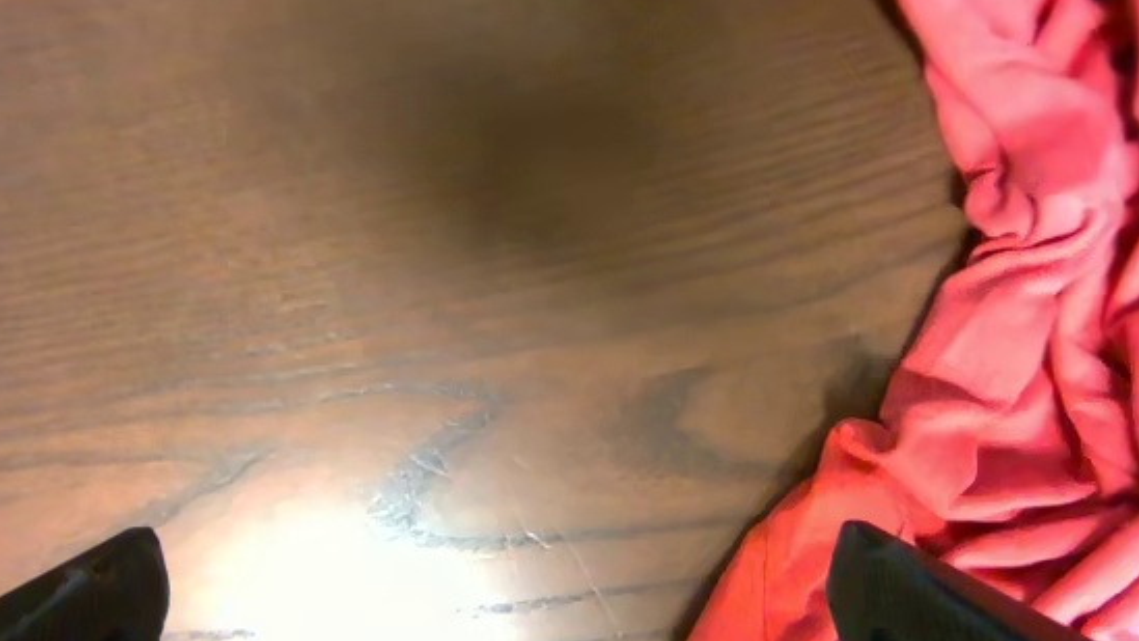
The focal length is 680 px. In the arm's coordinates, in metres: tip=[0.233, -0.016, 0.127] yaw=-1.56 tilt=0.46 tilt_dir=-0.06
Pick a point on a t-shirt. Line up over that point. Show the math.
T-shirt: pixel (1059, 318)
Where the gripper would land: (479, 446)
Gap right in the image ≈ 0.210 m
Gap up in the image ≈ 0.047 m
Image right, in the arm's axes = (cos(yaw), sin(yaw)) = (cos(-1.56), sin(-1.56)) = (0.011, -1.000)
Image up, in the arm's axes = (-sin(yaw), cos(yaw)) = (1.000, 0.011)
Move = gap right · image right + gap up · image up = 0.210 · (0.011, -1.000) + 0.047 · (1.000, 0.011) = (0.049, -0.209) m
New position = tip + move = (0.233, -0.016) + (0.049, -0.209) = (0.282, -0.225) m
Length of the move = √(0.049² + (-0.209)²) = 0.215 m
Already lined up (within 0.02 m)? 0.215 ≥ 0.02, so no
